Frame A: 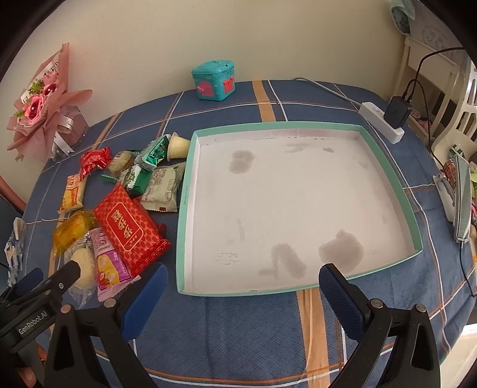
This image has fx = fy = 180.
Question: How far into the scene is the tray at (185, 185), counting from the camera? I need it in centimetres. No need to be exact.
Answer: I'd say 21 cm.

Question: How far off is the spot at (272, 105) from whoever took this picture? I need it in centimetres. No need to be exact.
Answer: I'd estimate 32 cm.

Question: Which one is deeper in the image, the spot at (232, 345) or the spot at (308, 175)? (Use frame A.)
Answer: Farther: the spot at (308, 175)

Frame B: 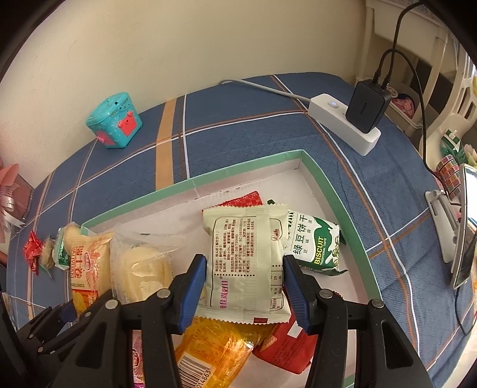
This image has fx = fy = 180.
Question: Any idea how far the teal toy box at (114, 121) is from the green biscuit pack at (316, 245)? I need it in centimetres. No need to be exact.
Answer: Looks like 33 cm.

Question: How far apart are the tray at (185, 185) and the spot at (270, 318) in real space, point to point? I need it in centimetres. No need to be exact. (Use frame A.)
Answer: Approximately 17 cm.

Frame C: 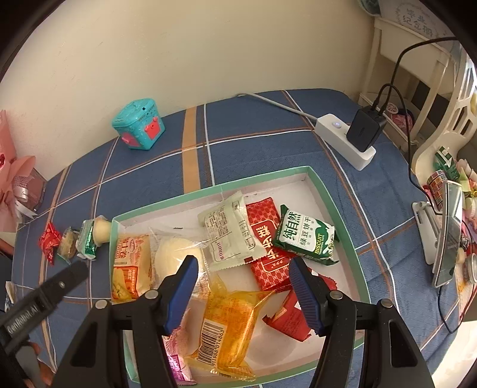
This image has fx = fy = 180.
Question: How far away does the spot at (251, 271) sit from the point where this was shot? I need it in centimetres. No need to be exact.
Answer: The depth is 20 cm.

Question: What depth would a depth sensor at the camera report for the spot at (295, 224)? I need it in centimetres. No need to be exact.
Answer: Estimated at 19 cm.

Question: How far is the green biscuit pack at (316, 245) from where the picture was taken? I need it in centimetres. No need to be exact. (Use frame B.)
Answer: Close to 13 cm.

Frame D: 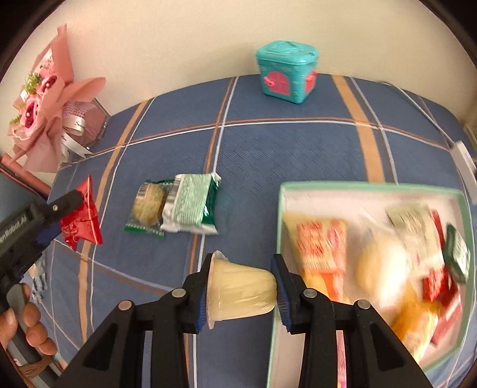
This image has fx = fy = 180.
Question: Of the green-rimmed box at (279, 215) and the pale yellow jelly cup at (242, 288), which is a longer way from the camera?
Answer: The green-rimmed box is more distant.

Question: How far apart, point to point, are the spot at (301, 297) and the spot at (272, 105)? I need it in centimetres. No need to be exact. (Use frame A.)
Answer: They're about 34 cm apart.

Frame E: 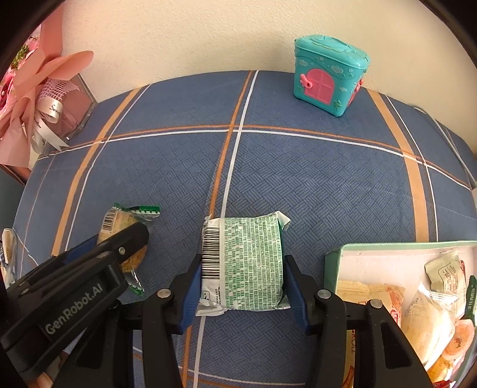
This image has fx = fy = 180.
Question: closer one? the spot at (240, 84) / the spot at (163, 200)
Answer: Pretty sure it's the spot at (163, 200).

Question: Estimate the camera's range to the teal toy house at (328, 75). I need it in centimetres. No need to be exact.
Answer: The camera is 14 cm from the teal toy house at (328, 75).

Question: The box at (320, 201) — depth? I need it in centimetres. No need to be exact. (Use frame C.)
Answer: 22 cm from the camera.

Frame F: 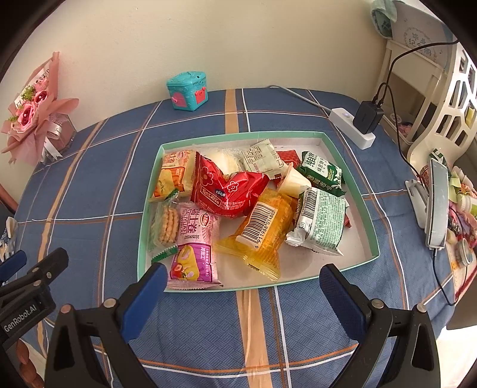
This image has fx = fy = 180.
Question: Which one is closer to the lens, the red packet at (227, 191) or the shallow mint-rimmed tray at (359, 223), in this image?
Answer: Going with the red packet.

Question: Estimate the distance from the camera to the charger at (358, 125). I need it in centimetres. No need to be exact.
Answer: Roughly 29 cm.

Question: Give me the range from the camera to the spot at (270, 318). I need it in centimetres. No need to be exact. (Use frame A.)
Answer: It's 16 cm away.

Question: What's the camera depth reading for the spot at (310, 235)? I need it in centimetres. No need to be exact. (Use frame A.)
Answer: Maybe 20 cm.

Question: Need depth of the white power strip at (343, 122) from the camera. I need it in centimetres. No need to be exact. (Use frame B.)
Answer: 20 cm from the camera.

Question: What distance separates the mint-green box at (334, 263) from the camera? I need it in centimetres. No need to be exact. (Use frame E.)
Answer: The depth is 10 cm.

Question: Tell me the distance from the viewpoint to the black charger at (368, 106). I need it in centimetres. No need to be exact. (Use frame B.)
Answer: The black charger at (368, 106) sits about 16 cm away.

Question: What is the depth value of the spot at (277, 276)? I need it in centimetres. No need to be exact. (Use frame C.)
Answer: Around 18 cm.

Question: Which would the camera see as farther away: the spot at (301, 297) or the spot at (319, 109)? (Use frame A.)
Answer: The spot at (319, 109) is further away.

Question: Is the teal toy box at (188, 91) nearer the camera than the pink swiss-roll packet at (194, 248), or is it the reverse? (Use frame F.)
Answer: The closer one is the pink swiss-roll packet.

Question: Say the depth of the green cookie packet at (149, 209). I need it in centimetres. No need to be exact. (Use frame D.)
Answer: Looks like 21 cm.

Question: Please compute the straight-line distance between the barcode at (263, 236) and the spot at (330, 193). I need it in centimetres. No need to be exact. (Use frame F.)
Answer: I'd say 14 cm.

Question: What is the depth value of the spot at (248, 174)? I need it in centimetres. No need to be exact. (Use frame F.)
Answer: Its depth is about 18 cm.

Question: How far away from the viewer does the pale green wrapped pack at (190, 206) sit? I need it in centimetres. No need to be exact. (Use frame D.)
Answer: 19 cm from the camera.

